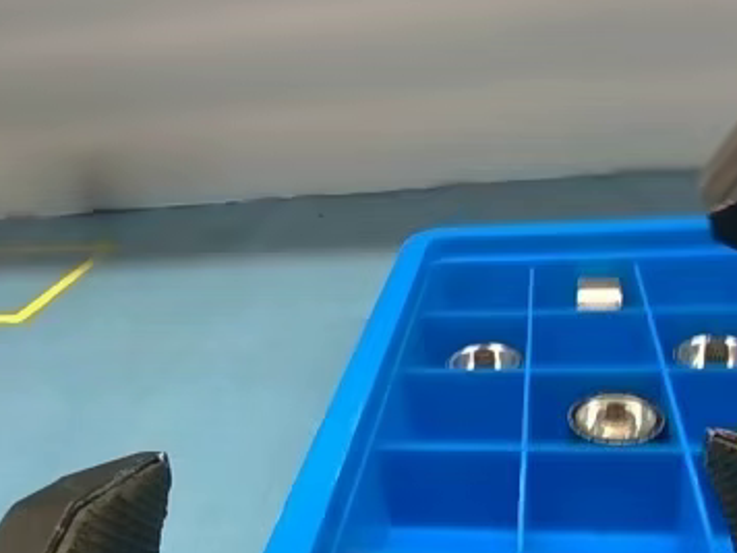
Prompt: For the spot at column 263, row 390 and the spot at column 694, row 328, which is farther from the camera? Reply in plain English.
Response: Out of the spot at column 263, row 390 and the spot at column 694, row 328, the one further from the camera is the spot at column 263, row 390.

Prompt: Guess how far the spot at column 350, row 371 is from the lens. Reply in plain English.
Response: The camera's distance to the spot at column 350, row 371 comes out to 28.5 cm.

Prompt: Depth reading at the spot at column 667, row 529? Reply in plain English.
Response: The spot at column 667, row 529 has a depth from the camera of 25.1 cm.

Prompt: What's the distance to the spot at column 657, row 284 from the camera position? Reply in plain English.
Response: The spot at column 657, row 284 lies at roughly 37.8 cm from the camera.

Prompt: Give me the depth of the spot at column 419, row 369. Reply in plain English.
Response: Along the camera's viewing axis, the spot at column 419, row 369 is 31.4 cm out.

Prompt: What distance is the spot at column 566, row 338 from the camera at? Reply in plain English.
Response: The distance between the lens and the spot at column 566, row 338 is 34.7 cm.

